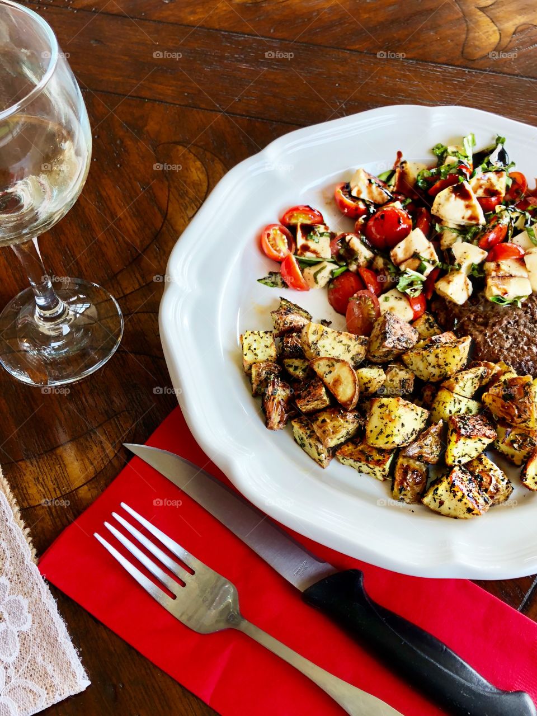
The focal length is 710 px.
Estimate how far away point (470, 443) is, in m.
0.341
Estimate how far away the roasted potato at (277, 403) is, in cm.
35.5
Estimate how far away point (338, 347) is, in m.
0.361
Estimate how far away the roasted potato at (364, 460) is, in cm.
34.4
